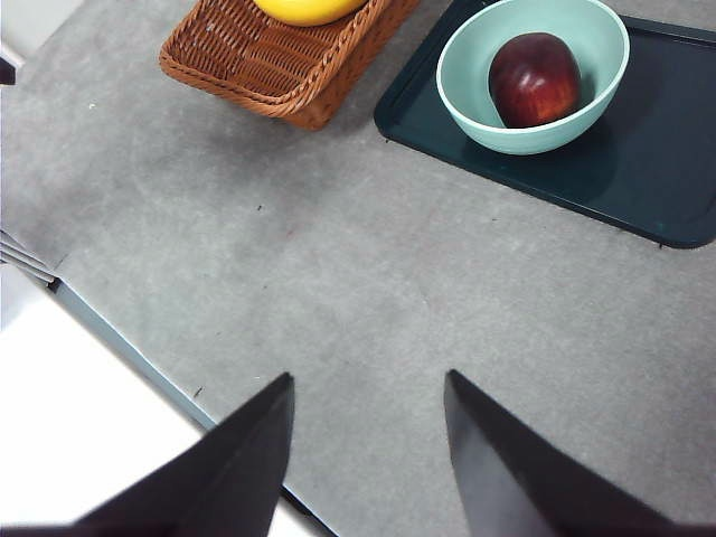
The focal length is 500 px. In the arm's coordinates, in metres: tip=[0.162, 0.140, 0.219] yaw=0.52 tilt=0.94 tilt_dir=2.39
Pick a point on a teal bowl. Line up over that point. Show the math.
Teal bowl: pixel (593, 30)
Where the gripper would land: (494, 483)
Error right in the image ≈ 0.103 m
Error up in the image ≈ 0.267 m
Image right, in the arm's axes = (cos(yaw), sin(yaw)) = (cos(0.52), sin(0.52)) = (0.868, 0.497)
Image up, in the arm's axes = (-sin(yaw), cos(yaw)) = (-0.497, 0.868)
Move = error right × image right + error up × image up = 0.103 × (0.868, 0.497) + 0.267 × (-0.497, 0.868) = (-0.043, 0.283) m
Target = tip + move = (0.162, 0.140) + (-0.043, 0.283) = (0.119, 0.423) m
Distance to move = √((-0.043)² + 0.283²) = 0.286 m
Lined up already (within 0.02 m)? 0.286 ≥ 0.02, so no
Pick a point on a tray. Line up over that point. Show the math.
Tray: pixel (638, 173)
Where the gripper would land: (494, 483)
Error right in the image ≈ 0.114 m
Error up in the image ≈ 0.183 m
Image right, in the arm's axes = (cos(yaw), sin(yaw)) = (cos(0.52), sin(0.52)) = (0.868, 0.497)
Image up, in the arm's axes = (-sin(yaw), cos(yaw)) = (-0.497, 0.868)
Move = error right × image right + error up × image up = 0.114 × (0.868, 0.497) + 0.183 × (-0.497, 0.868) = (0.008, 0.216) m
Target = tip + move = (0.162, 0.140) + (0.008, 0.216) = (0.170, 0.356) m
Distance to move = √(0.008² + 0.216²) = 0.216 m
Lined up already (within 0.02 m)? 0.216 ≥ 0.02, so no
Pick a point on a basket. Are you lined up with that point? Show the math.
Basket: pixel (292, 73)
Where the gripper would land: (494, 483)
Error right in the image ≈ -0.143 m
Error up in the image ≈ 0.360 m
Image right, in the arm's axes = (cos(yaw), sin(yaw)) = (cos(0.52), sin(0.52)) = (0.868, 0.497)
Image up, in the arm's axes = (-sin(yaw), cos(yaw)) = (-0.497, 0.868)
Move = error right × image right + error up × image up = -0.143 × (0.868, 0.497) + 0.360 × (-0.497, 0.868) = (-0.303, 0.241) m
Target = tip + move = (0.162, 0.140) + (-0.303, 0.241) = (-0.141, 0.381) m
Distance to move = √((-0.303)² + 0.241²) = 0.387 m
Lined up (within 0.02 m)? 0.387 ≥ 0.02, so no
